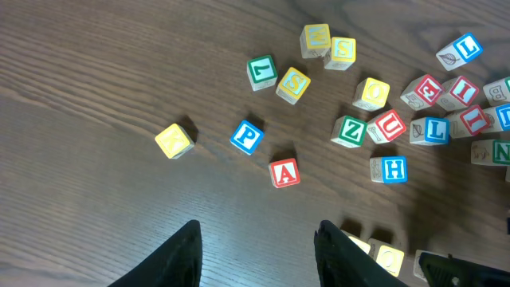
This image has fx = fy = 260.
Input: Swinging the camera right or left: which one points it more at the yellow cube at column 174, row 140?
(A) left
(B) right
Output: (A) left
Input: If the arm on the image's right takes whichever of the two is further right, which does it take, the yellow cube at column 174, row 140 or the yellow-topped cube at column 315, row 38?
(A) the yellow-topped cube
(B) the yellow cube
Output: (A) the yellow-topped cube
